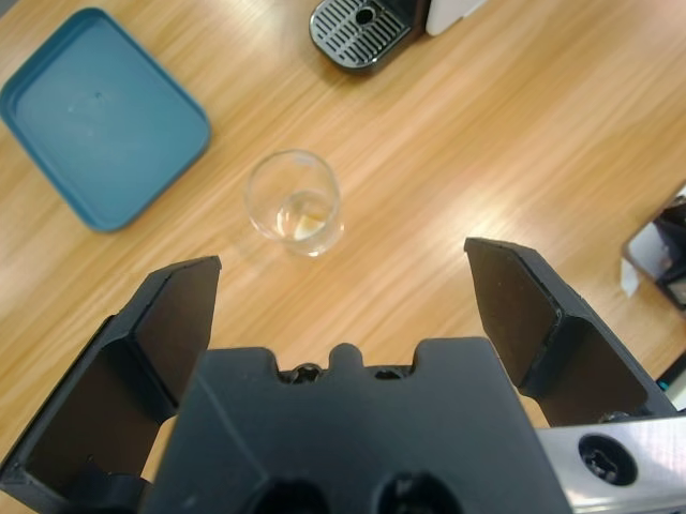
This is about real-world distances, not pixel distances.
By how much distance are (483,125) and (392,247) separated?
150mm

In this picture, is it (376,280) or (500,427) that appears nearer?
(500,427)

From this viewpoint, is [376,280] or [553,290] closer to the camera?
[553,290]

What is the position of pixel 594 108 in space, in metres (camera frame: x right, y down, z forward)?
(0.239, -0.166, 0.307)

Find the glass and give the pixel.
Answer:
(293, 200)

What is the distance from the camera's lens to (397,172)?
31.5 centimetres

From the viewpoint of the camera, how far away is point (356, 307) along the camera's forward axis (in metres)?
0.308

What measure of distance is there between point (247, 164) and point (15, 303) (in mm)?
290

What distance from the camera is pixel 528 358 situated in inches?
3.33

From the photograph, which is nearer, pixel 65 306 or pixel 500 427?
pixel 500 427

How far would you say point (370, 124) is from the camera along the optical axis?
0.320 m

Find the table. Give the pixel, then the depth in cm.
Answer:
(513, 140), 31.0 cm

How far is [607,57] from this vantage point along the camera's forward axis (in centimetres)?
31.0

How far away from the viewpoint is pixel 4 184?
0.340 metres

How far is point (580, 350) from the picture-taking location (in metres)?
0.074

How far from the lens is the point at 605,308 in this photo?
293 mm

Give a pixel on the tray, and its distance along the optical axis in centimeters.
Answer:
(100, 115), 33.7 centimeters

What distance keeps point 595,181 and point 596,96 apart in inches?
3.41

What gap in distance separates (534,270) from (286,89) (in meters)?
0.331

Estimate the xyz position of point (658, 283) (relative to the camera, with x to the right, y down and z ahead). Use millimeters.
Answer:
(283, 5, 287)
